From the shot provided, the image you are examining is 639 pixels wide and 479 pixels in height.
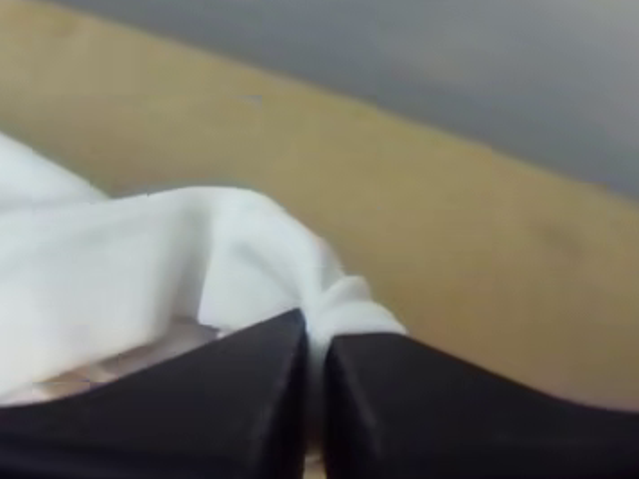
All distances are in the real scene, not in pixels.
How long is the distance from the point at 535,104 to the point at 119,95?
12.45 inches

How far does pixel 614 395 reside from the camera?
281 millimetres

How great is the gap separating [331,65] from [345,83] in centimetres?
2.0

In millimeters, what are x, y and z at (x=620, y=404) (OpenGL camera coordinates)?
(151, -88, -279)

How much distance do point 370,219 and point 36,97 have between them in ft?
0.577

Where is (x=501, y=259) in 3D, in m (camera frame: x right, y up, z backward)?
(0.091, -0.011, -0.301)

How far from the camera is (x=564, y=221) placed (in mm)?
322

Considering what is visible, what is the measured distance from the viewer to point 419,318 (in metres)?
0.277

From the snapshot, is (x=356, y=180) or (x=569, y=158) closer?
(x=356, y=180)

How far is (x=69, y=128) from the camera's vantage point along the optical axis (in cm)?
27.6

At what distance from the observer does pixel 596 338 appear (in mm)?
294

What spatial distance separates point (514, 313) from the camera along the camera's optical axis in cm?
29.0

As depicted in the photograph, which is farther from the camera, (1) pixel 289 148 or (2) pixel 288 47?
(2) pixel 288 47

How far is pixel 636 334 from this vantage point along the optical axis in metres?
0.300

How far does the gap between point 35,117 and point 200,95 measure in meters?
0.085

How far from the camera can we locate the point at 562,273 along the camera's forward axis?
306 mm

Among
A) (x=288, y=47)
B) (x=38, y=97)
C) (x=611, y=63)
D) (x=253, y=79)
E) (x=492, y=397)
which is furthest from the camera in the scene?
(x=288, y=47)

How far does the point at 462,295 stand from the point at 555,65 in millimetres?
224

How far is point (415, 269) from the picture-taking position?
0.288m

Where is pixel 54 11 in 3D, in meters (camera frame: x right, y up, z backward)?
(-0.148, 0.123, -0.304)

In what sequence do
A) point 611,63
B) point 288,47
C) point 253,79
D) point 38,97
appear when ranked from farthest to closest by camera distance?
point 288,47 → point 611,63 → point 253,79 → point 38,97

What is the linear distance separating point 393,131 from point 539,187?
88 mm

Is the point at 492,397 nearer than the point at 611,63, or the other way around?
the point at 492,397
